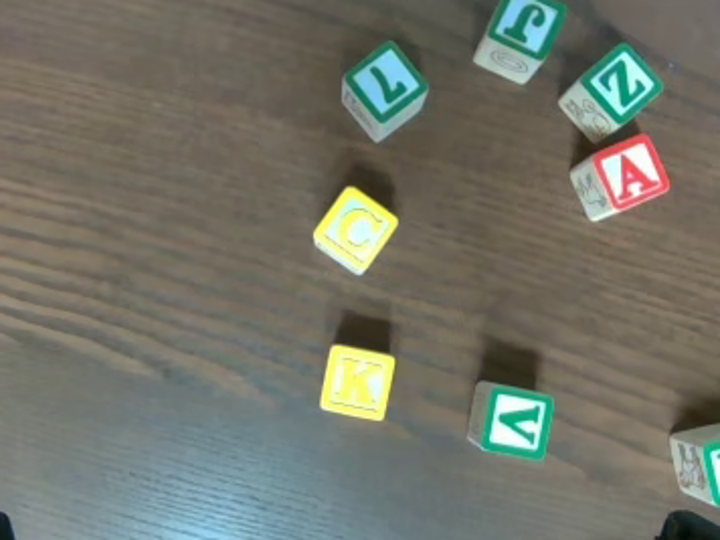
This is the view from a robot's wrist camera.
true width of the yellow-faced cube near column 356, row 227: 3.0 cm
